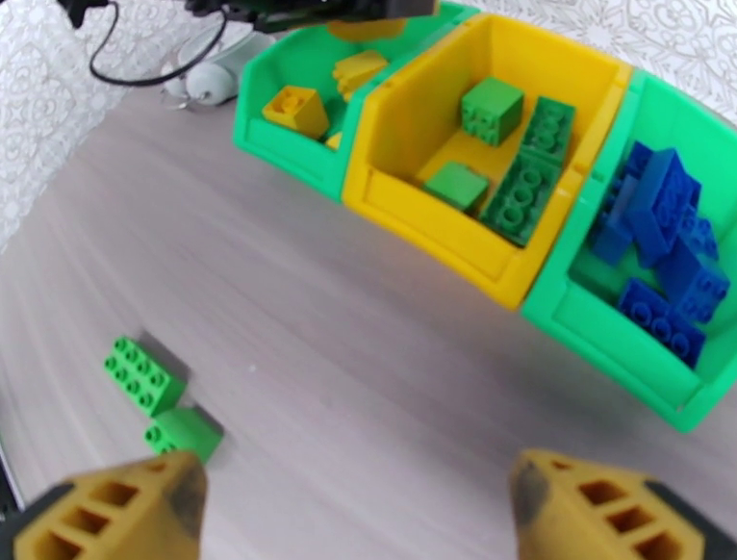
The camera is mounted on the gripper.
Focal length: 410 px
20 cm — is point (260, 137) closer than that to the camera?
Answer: no
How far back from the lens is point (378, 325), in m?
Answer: 0.233 m
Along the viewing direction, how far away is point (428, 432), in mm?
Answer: 201 mm
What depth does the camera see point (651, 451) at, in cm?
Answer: 16.5 cm
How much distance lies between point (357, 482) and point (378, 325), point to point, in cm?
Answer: 9.1 cm
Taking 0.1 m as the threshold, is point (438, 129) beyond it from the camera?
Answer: yes
